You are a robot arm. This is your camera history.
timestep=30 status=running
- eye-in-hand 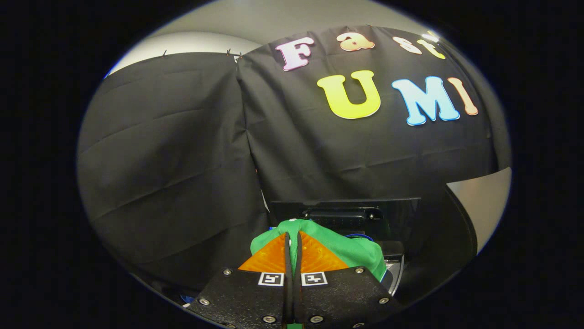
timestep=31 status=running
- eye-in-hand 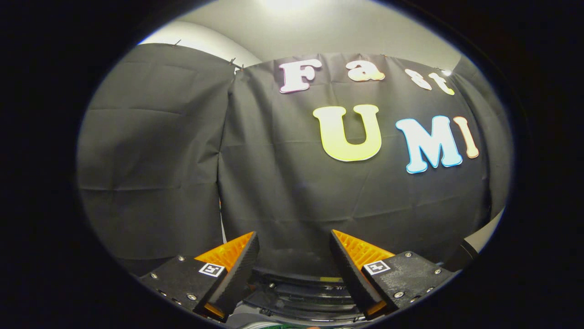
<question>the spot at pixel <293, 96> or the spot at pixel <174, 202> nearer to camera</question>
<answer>The spot at pixel <174, 202>.</answer>
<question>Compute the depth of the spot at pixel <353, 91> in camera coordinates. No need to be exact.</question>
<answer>26 inches.</answer>
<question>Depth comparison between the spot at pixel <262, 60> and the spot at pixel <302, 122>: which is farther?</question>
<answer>The spot at pixel <262, 60>.</answer>
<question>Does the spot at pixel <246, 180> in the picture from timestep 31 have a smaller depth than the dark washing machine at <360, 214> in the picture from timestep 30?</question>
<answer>No.</answer>
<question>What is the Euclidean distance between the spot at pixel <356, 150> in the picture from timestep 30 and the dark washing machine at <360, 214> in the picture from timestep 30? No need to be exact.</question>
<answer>20 inches.</answer>
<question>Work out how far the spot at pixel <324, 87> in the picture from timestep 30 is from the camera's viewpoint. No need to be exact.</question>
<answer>27 inches.</answer>
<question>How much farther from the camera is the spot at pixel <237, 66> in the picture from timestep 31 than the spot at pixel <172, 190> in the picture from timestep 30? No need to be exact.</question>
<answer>14 inches.</answer>
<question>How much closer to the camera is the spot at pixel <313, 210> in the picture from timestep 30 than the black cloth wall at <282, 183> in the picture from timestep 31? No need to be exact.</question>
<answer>12 inches.</answer>
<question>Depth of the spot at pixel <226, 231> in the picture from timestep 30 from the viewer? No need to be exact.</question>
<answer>26 inches.</answer>
